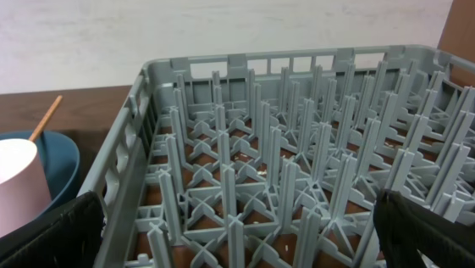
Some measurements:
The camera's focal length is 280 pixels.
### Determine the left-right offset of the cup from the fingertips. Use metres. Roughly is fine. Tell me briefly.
My estimate is 0.19 m to the left.

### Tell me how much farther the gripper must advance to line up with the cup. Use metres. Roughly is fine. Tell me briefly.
It's 0.11 m.

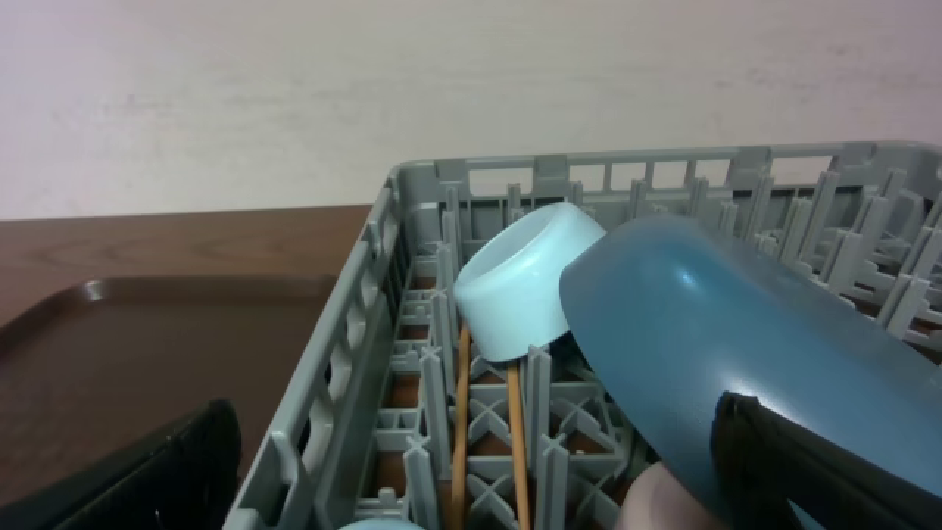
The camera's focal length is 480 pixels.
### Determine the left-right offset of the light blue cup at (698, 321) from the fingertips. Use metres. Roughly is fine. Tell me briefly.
My estimate is 0.07 m to the right.

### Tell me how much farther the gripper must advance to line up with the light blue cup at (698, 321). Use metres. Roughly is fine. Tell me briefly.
It's 0.06 m.

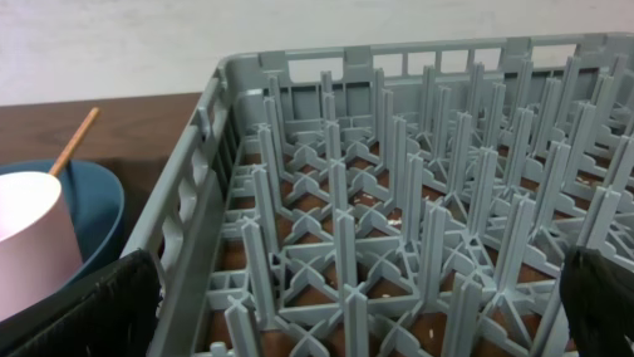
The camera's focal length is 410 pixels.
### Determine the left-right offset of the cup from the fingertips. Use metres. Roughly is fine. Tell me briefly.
My estimate is 0.19 m to the left.

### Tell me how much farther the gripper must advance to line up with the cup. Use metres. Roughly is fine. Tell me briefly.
It's 0.11 m.

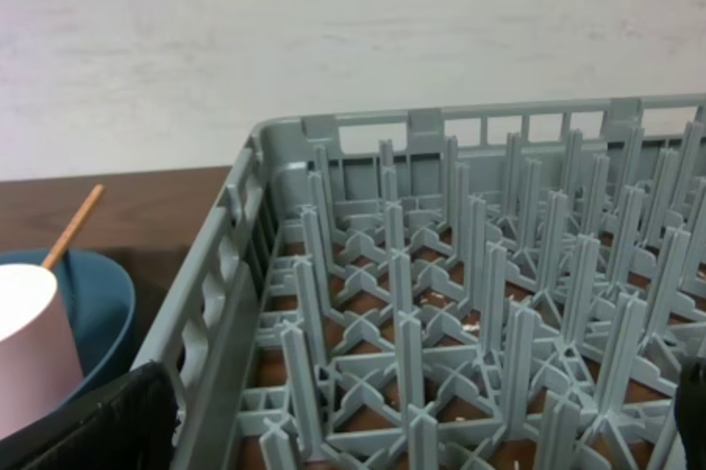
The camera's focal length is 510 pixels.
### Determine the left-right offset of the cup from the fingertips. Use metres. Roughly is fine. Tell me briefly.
My estimate is 0.19 m to the left.

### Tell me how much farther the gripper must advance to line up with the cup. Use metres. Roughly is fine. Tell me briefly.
It's 0.11 m.

